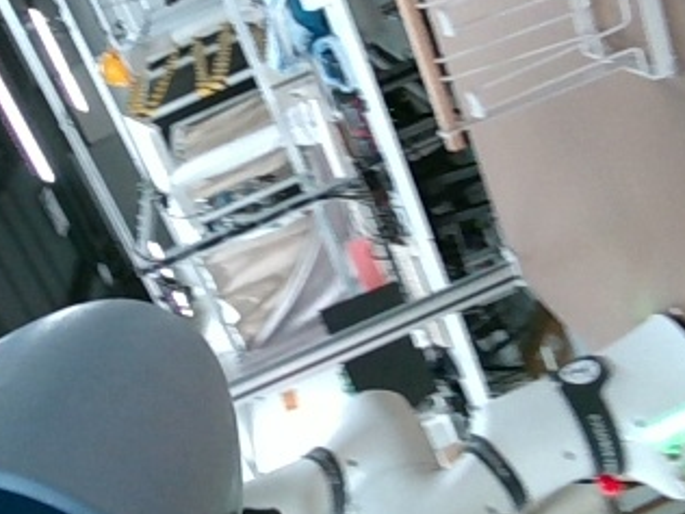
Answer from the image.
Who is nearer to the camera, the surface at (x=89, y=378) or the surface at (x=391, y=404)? The surface at (x=89, y=378).
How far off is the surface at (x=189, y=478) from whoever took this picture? Roughly 0.132 m.
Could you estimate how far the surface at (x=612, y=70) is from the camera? Roughly 0.774 m.
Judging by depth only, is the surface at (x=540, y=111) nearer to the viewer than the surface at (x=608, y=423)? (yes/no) No.
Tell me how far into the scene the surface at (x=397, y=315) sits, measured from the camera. Roughly 1.645 m.
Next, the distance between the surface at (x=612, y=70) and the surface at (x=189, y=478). Roughly 0.725 m.
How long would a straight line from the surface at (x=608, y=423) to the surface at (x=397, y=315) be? Roughly 0.809 m.
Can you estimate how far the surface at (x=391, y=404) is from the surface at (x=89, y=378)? Roughly 0.786 m.
